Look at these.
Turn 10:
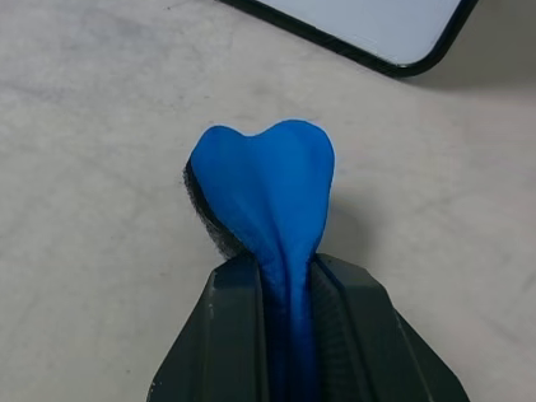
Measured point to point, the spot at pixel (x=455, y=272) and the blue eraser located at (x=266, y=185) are 6cm apart.
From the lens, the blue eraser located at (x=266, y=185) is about 11cm away.
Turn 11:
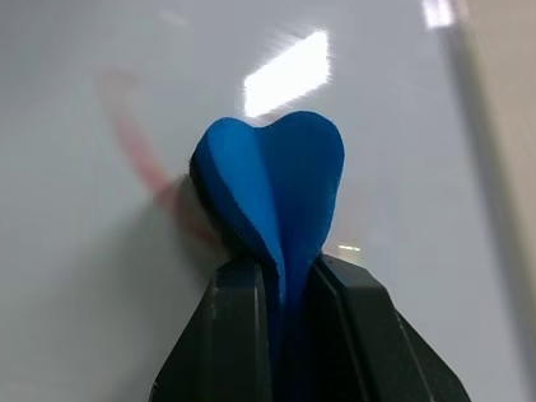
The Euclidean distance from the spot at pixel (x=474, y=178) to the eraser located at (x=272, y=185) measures 7cm.
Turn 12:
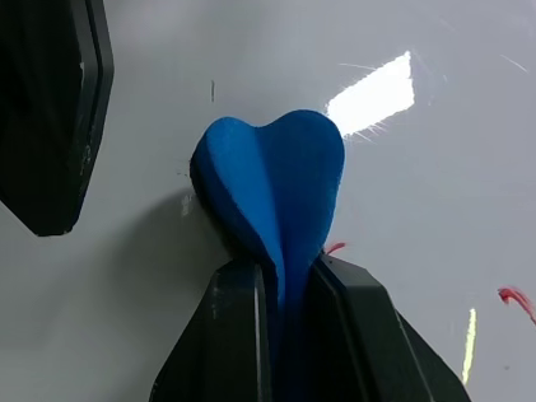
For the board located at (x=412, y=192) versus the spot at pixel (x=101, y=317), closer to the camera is the spot at pixel (x=101, y=317).
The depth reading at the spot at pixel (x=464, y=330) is 11cm.
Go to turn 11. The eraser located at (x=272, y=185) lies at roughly 10cm from the camera.
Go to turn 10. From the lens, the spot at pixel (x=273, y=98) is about 16cm away.
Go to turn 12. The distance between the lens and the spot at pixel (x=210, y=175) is 10cm.
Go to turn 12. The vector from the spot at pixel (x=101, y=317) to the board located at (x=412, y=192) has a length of 8cm.
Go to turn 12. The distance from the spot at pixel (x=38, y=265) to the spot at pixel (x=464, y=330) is 9cm.
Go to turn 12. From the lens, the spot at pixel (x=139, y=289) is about 10cm away.
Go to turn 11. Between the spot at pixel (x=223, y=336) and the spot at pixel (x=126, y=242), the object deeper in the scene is the spot at pixel (x=126, y=242).
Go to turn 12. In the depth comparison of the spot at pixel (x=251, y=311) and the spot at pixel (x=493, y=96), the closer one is the spot at pixel (x=251, y=311).
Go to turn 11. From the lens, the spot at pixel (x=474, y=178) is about 14cm away.
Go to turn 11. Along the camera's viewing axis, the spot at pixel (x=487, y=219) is 14cm out.
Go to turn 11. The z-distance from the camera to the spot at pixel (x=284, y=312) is 9cm.
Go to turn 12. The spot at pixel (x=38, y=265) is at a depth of 10cm.
